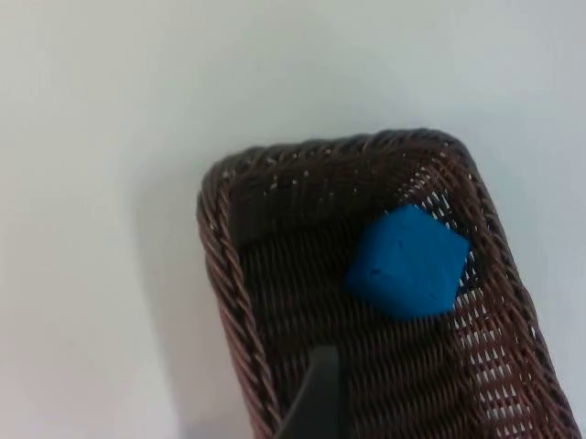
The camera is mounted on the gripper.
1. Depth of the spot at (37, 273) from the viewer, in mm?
It's roughly 321 millimeters from the lens.
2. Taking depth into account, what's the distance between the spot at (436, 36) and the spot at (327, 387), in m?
Roughly 0.434 meters in a straight line.
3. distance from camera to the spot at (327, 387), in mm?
It's roughly 125 millimeters from the lens.
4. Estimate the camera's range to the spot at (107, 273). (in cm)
Roughly 33.4 centimeters from the viewpoint.
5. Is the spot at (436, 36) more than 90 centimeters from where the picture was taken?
no
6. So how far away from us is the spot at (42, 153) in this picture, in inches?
I'd say 13.4 inches.
